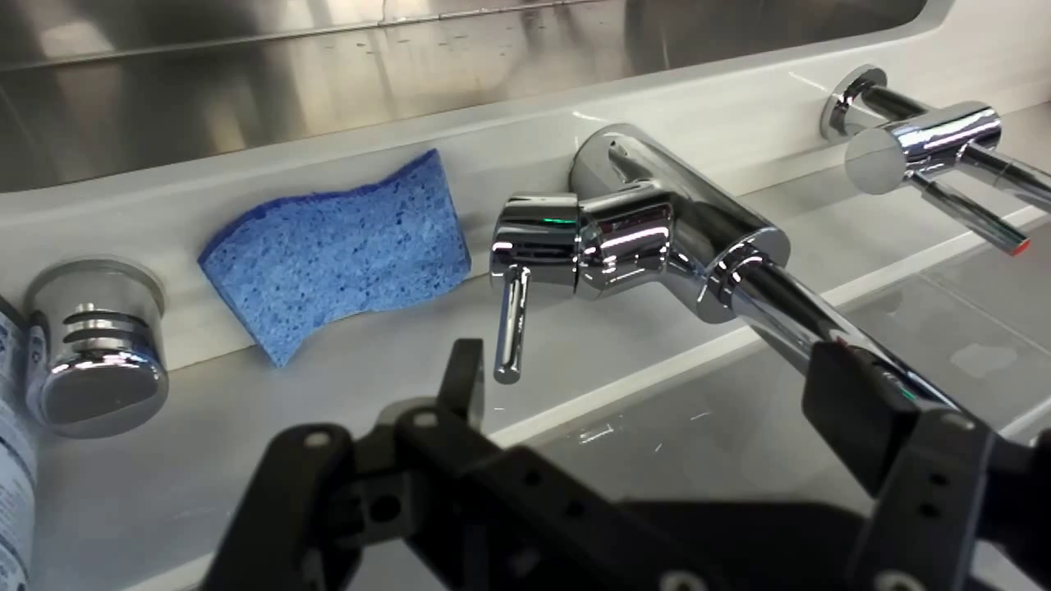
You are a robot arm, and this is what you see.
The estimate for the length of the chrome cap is 7 centimetres.
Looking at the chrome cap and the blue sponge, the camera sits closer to the chrome cap.
